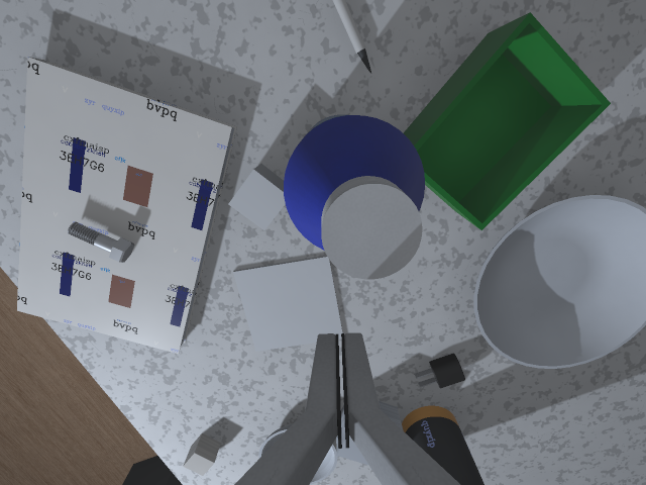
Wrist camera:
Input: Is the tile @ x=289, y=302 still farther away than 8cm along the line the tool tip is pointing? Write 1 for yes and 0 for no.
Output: 1
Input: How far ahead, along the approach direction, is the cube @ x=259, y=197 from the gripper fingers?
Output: 17.5cm.
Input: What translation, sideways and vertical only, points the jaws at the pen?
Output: 1.2cm to the right; 12.3cm up.
